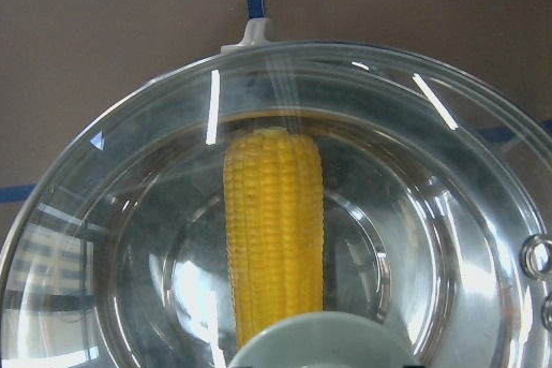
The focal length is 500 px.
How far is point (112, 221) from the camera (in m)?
0.226
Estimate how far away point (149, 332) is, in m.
0.270
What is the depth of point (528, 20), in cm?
31.8
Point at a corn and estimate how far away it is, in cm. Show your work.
Pixel: (271, 170)
Endpoints: (227, 238), (323, 233)
Size in pixels = √((323 − 227)² + (238 − 233)²) = 96 px
Actual size ≈ 4.8 cm
Depth = focal length × actual size ÷ size in pixels = 500 × 4.8 ÷ 96 = 25.0 cm
